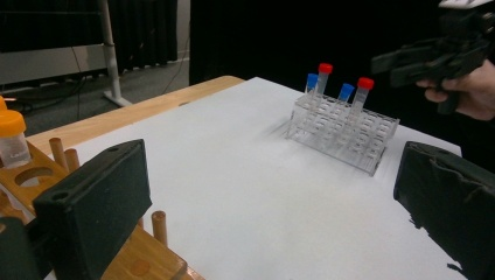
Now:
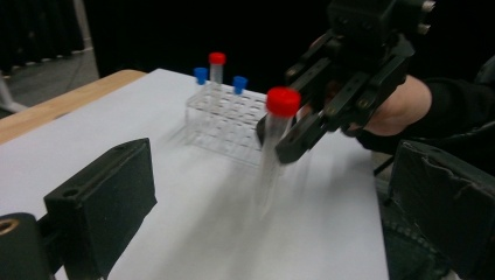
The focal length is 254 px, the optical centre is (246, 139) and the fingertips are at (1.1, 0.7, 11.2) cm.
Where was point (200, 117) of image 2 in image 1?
[304, 115]
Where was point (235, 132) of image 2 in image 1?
[333, 131]
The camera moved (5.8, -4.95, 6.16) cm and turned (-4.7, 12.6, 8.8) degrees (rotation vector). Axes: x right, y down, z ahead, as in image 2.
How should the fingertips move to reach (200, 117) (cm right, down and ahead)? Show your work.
Same point in image 1: (304, 115)
Lens distortion: small
Corrected for the turn = (304, 115) rotated by (4.7, -12.6, -8.8) degrees = (242, 90)
Shift in x = 242 - 200 = 42 px
Pixels from centre = 242 - 246 = -4 px
Depth = (focal length * move right - pixels from centre * move ahead) / shift = (254 * 5.8 - (-4) * 6.16) / 42 = (1473.2 - (-24.64)) / 42 = 1497.84 / 42 = 35.7 cm
Right of the camera = (x - centre x) * depth / focal length = (200 - 246) * 35.7 / 254 = -6.5 cm
Down from the camera = (y - centre y) * depth / focal length = (117 - 139) * 35.7 / 254 = -3.1 cm
Offset = (right, down, depth) - fingertips = (-6.5, -3.1, 35.7) - (1.1, 0.7, 11.2) = (-7.6, -3.8, 24.5) cm
Between the fingers? no
